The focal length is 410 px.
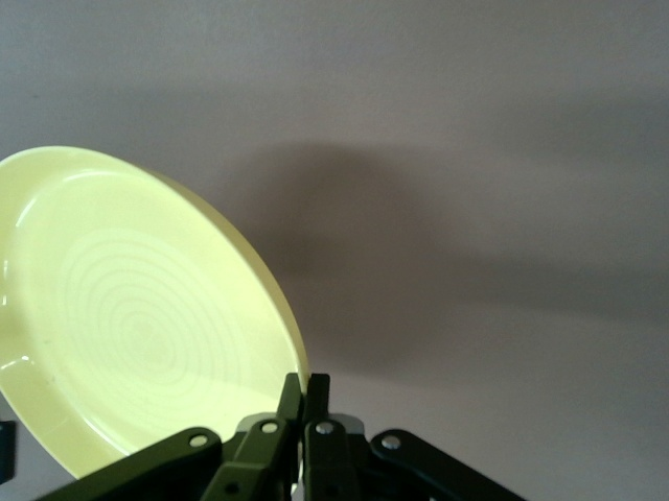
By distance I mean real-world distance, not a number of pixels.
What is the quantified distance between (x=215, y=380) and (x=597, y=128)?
9.59 inches

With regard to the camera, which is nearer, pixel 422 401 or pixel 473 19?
pixel 473 19

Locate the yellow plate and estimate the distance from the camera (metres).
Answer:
(136, 312), 0.187 metres

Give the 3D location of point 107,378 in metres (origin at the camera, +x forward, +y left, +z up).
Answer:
(0.209, 0.120, -0.066)

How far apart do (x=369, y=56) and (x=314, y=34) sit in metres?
0.036

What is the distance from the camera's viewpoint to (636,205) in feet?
0.777

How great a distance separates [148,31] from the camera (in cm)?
26.7

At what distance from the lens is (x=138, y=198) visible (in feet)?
0.524

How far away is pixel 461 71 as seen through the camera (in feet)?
0.755

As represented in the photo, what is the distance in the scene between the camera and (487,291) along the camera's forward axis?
0.281 metres

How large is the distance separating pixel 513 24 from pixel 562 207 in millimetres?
109

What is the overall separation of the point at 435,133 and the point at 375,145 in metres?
0.038

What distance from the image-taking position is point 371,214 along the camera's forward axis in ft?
0.914

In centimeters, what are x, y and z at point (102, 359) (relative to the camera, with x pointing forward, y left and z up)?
(20.5, 12.0, -5.5)

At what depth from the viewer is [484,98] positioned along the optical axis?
23.3cm

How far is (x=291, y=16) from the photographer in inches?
9.50

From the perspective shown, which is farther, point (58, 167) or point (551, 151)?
point (551, 151)
